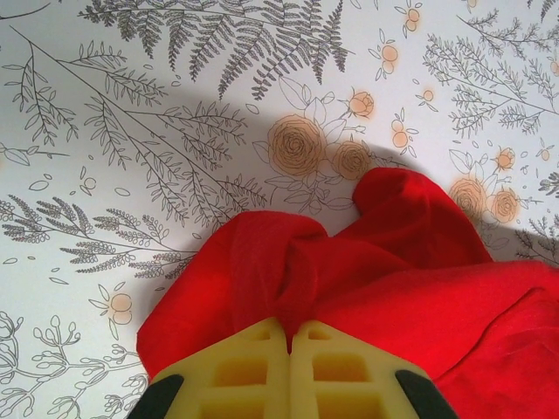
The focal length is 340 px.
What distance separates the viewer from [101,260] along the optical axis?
18.4 centimetres

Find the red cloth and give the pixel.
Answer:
[319,288]

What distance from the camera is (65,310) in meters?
0.179

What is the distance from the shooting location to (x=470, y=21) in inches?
10.36

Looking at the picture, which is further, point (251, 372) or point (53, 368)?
point (53, 368)

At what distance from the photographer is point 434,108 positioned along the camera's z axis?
254mm

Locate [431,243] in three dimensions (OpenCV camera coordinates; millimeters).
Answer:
(99, 23, 225)

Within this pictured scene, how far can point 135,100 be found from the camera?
0.188 m

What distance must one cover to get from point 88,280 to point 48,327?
3.0cm

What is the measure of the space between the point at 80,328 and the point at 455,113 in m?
0.290

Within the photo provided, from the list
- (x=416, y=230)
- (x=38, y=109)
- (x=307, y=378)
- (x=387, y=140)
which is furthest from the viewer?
(x=387, y=140)

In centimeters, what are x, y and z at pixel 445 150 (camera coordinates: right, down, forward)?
(12.4, -4.5, 25.8)

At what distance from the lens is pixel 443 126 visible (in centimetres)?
25.6

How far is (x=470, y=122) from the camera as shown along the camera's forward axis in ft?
0.869

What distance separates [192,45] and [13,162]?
114 mm

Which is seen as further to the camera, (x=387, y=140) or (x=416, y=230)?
(x=387, y=140)

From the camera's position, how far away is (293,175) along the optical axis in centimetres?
21.9

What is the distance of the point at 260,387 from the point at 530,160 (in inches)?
12.67
